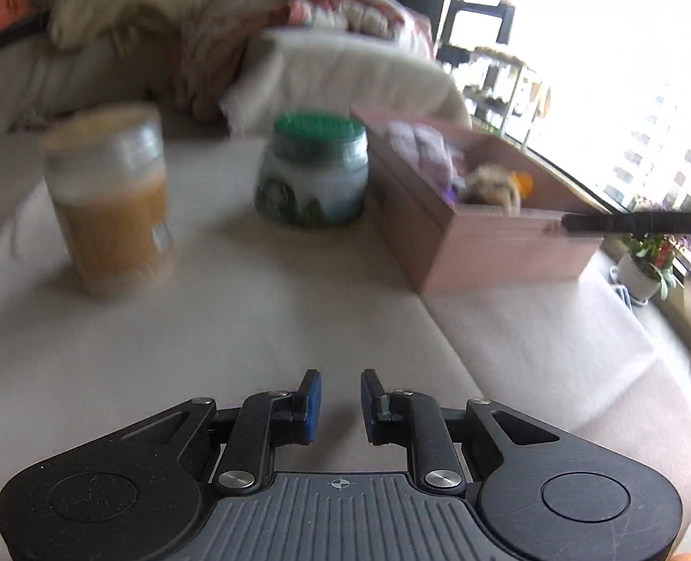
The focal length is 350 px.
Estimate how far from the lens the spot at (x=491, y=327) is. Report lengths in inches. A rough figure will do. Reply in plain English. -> In camera coordinates, the spot at (x=491, y=327) has a depth of 9 in.
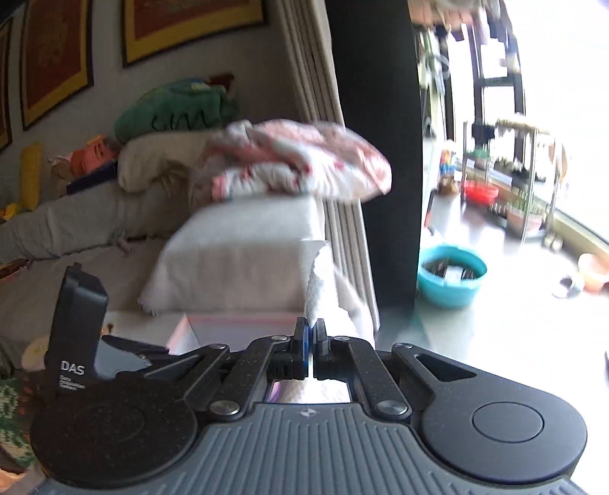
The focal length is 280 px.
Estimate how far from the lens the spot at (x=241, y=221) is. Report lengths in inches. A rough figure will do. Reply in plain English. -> In camera coordinates, the spot at (x=241, y=221) has a depth of 17 in.
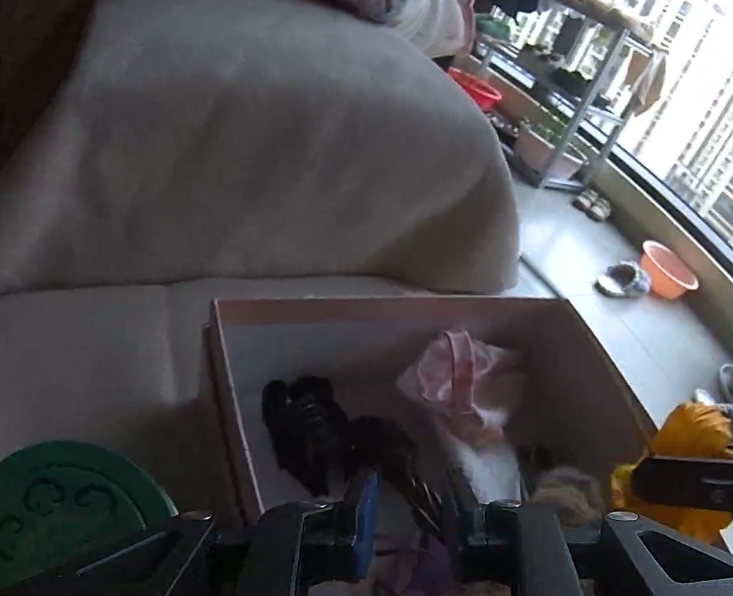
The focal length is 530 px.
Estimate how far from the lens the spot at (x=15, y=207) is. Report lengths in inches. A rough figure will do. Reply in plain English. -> In camera coordinates, the spot at (x=15, y=207) has a depth of 8 in.
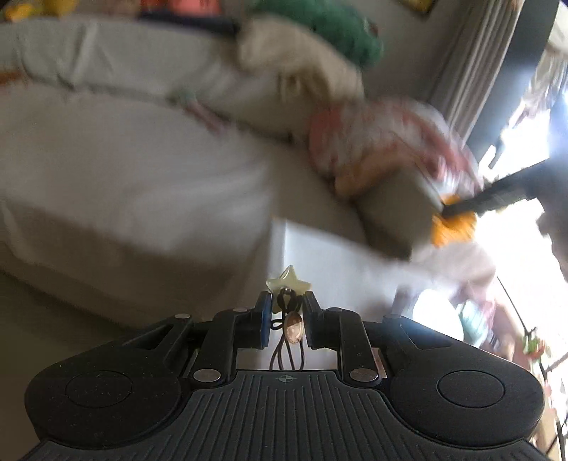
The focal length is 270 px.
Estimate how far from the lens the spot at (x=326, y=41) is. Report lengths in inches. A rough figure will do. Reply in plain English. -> In camera coordinates, the spot at (x=326, y=41) has a depth of 27 in.
